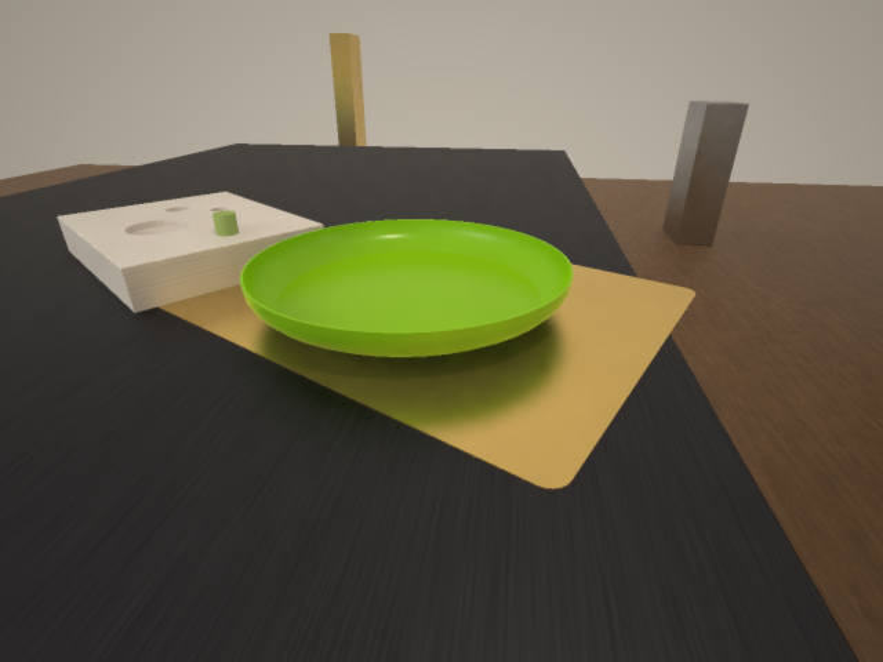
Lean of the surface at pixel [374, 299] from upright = 90°
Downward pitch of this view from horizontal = 27°
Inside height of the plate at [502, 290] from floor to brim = 25 mm
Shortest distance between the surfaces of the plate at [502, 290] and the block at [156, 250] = 7 mm
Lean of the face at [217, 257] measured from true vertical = 0°
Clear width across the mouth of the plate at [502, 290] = 230 mm
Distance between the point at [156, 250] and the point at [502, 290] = 265 mm
